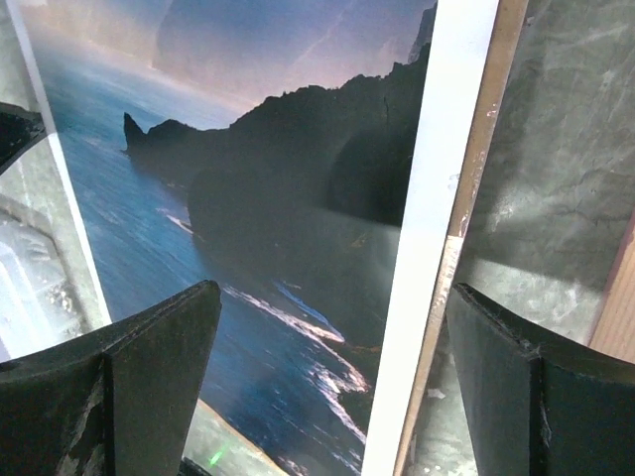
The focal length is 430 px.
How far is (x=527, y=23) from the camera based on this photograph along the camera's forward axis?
116 millimetres

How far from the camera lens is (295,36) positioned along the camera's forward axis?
0.161 meters

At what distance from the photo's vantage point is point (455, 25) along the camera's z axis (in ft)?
0.406

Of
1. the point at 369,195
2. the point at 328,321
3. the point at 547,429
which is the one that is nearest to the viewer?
the point at 547,429

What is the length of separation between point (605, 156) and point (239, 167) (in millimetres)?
154

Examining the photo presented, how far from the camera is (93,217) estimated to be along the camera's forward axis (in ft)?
1.115

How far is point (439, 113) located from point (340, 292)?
99mm

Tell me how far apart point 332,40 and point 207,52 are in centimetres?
6.8

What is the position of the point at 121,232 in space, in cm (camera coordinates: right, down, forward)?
(-14.2, -0.4, 32.3)

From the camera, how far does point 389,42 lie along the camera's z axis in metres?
0.138

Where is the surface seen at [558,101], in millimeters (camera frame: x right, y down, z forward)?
(71, -40, 120)

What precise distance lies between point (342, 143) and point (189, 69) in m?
0.089

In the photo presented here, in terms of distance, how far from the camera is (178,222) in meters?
0.270

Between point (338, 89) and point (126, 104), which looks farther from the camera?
point (126, 104)

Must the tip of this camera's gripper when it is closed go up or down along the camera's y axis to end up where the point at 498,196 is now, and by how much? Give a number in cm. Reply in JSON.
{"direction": "up", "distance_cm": 3.2}

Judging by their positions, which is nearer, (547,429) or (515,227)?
(547,429)

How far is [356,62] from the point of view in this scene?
14.9 centimetres

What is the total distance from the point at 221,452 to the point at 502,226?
0.361m

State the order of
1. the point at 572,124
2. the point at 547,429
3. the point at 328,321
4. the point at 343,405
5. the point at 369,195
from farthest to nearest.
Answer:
the point at 343,405 > the point at 328,321 > the point at 369,195 > the point at 572,124 > the point at 547,429

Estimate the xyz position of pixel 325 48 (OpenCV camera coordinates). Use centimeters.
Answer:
(0.3, -6.8, 15.4)

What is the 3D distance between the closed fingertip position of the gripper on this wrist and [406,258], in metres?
0.039

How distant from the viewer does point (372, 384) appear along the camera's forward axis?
0.220m

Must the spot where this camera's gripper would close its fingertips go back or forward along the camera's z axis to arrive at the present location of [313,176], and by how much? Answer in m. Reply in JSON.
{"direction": "forward", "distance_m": 0.036}

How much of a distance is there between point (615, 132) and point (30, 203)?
1.495 feet

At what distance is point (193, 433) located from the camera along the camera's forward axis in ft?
1.389

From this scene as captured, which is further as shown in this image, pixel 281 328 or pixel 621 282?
pixel 281 328

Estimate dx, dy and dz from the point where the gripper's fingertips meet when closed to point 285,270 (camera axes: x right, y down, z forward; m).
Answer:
(-0.022, -0.001, 0.076)
